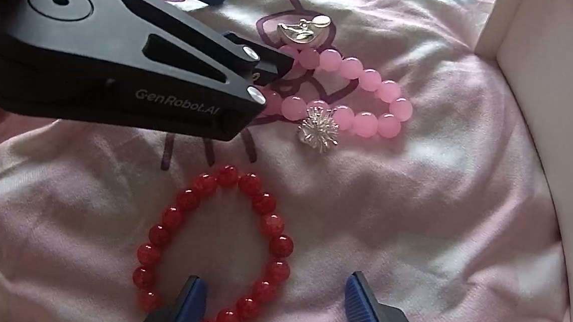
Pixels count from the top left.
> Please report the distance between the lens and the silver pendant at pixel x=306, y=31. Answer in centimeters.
15.2
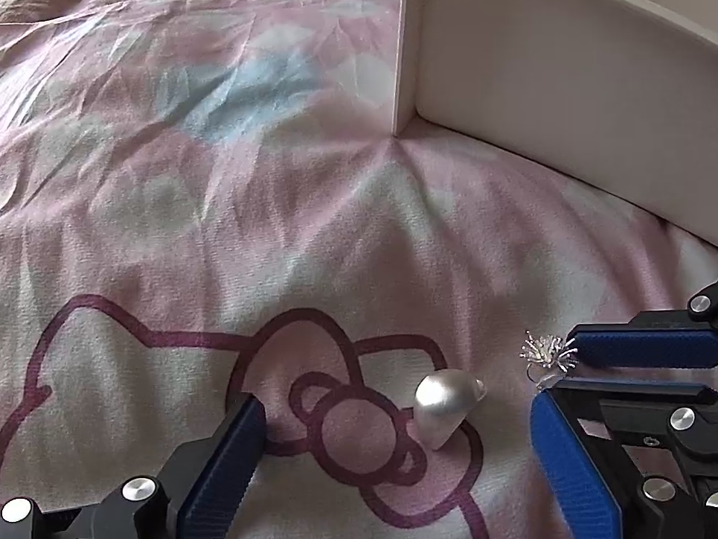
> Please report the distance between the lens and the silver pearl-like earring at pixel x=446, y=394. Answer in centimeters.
13.0
